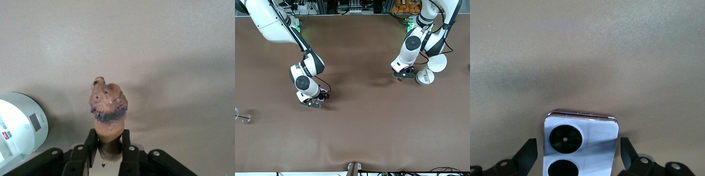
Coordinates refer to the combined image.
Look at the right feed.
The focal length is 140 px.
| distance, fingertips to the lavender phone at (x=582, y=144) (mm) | 24 |
